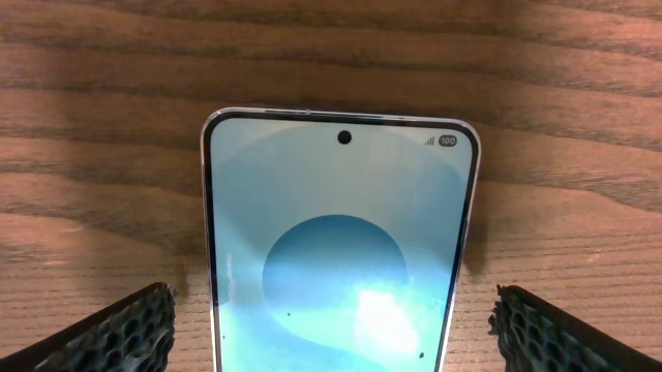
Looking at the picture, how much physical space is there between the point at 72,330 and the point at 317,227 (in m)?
0.056

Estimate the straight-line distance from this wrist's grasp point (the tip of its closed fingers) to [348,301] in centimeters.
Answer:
0.5

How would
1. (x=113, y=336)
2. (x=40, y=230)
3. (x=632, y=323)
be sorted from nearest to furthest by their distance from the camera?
(x=113, y=336), (x=40, y=230), (x=632, y=323)

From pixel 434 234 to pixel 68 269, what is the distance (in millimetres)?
106

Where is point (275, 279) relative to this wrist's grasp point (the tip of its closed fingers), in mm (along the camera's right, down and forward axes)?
(-15, -8, -2)

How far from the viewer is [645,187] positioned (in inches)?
4.01

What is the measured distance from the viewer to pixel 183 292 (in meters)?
0.102

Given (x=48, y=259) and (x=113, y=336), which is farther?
(x=48, y=259)

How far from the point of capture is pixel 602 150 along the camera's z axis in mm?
98

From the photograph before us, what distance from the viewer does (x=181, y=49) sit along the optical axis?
83 millimetres

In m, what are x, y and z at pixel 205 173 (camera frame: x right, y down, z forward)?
(-0.033, -0.004, 0.086)

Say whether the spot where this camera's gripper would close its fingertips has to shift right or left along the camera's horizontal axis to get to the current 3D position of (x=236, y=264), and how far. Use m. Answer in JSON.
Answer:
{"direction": "left", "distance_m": 0.026}

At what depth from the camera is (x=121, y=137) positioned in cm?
8.8

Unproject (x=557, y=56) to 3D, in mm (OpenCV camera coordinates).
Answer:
(60, -35, 89)

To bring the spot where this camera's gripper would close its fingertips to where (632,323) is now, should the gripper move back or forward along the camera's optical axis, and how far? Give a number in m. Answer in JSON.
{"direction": "forward", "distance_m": 0.021}

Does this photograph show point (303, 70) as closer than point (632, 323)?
Yes

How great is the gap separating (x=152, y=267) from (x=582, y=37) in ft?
0.445

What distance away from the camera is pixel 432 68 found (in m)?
0.088

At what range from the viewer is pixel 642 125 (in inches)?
3.79

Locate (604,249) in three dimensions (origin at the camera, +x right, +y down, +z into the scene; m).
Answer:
(0.087, 0.020, 0.107)

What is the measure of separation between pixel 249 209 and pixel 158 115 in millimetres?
34

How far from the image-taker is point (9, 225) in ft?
0.303

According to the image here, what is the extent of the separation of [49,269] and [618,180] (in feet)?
0.560

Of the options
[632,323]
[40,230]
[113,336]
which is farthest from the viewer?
[632,323]

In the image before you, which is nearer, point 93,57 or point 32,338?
point 93,57

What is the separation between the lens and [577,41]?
3.48 inches

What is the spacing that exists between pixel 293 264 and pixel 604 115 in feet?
0.320
